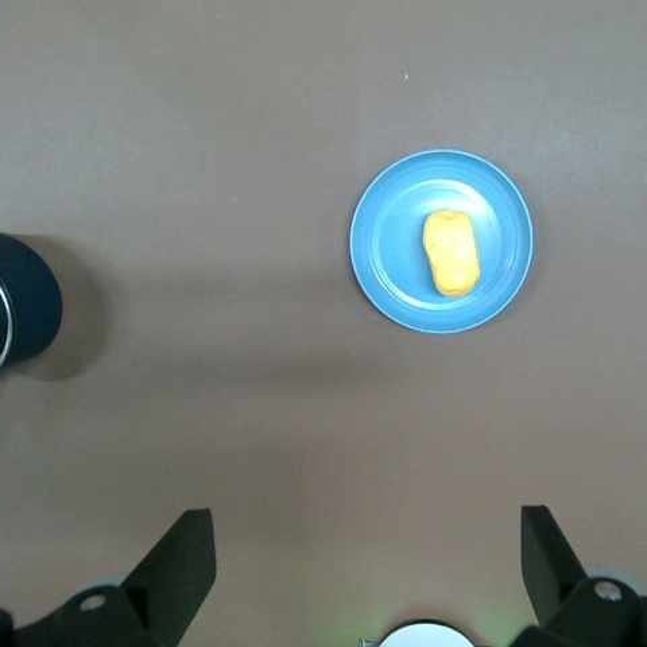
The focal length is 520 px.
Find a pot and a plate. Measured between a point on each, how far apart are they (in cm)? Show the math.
Pot: at (10, 298), depth ≈ 54.0 cm
Plate: at (384, 241), depth ≈ 58.3 cm
Difference across the image ≈ 39.6 cm
Depth difference = 58.3 - 54.0 = 4.3 cm
Distance = sqrt(difference across the image^2 + depth difference^2) = sqrt(39.6^2 + 4.3^2) = 39.8 cm
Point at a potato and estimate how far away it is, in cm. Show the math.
Position in the image: (450, 252)
Opposite edges: (443, 211), (460, 295)
Size in the image = sqrt((460 - 443)^2 + (295 - 211)^2) = 86 px
Actual size ≈ 9.0 cm
Distance = focal length * actual size / size in the image = 520 * 9.0 / 86 = 54.4 cm
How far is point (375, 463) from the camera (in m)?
0.649
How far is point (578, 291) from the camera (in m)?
0.589
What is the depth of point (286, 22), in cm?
54.2
